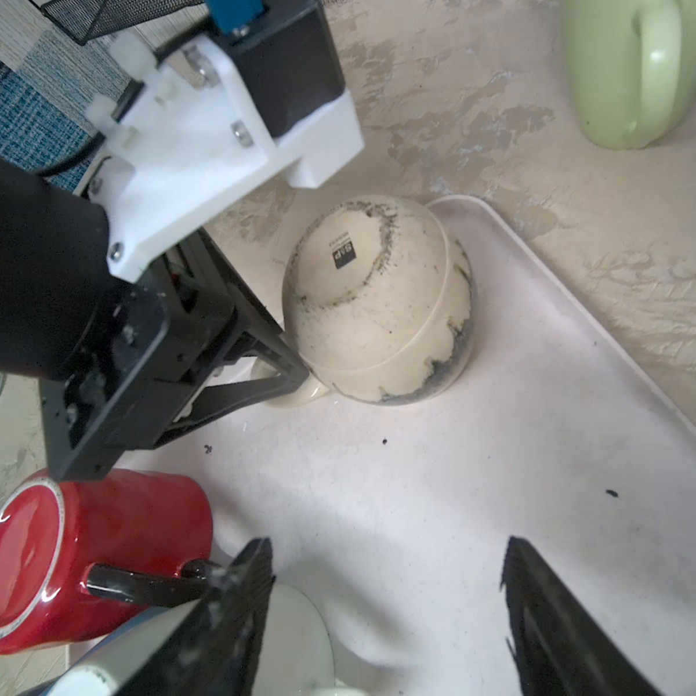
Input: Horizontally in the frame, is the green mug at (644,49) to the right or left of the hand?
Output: right
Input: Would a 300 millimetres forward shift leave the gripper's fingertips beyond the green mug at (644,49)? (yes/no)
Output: yes
